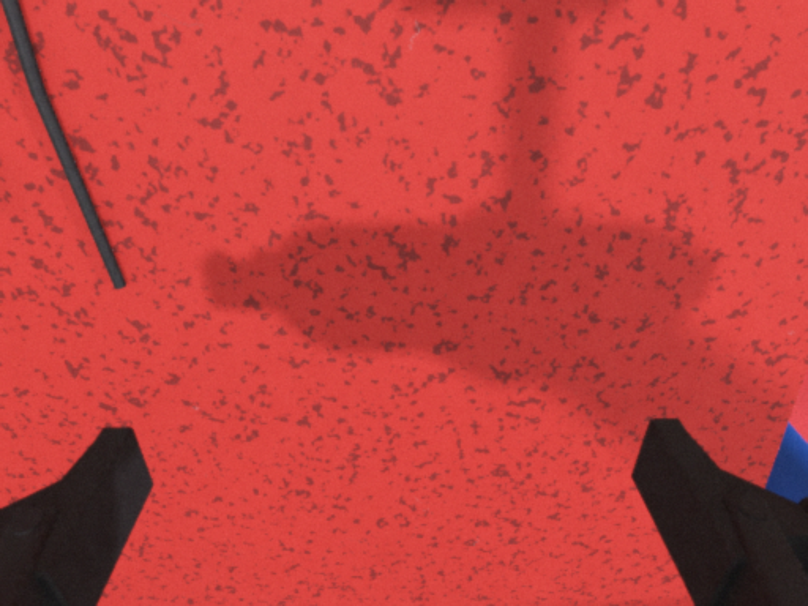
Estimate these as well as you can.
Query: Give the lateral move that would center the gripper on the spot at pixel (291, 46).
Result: Left by 2.9 cm.
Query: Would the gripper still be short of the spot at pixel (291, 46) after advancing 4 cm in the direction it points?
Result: Yes.
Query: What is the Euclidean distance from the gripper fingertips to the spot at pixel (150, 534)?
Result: 23.2 cm.
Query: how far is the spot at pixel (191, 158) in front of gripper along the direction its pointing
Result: 9.3 cm.
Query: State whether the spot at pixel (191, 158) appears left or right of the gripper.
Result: Left.
